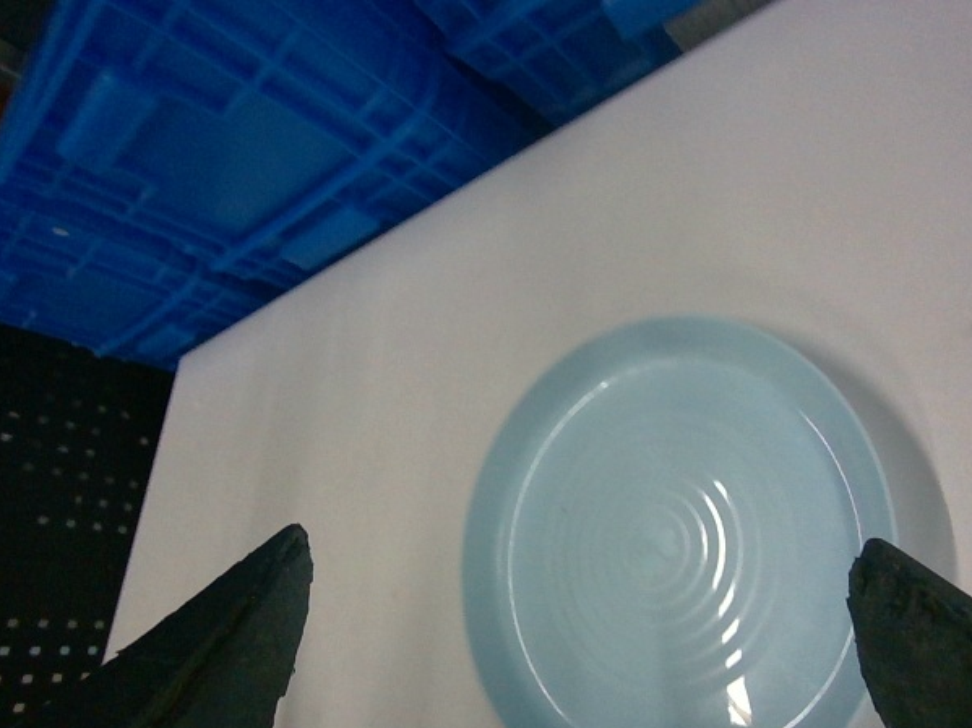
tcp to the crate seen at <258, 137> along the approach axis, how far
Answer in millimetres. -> About 366 millimetres.
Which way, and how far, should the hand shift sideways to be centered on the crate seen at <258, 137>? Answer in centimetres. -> Estimate: 18.3 centimetres to the left.
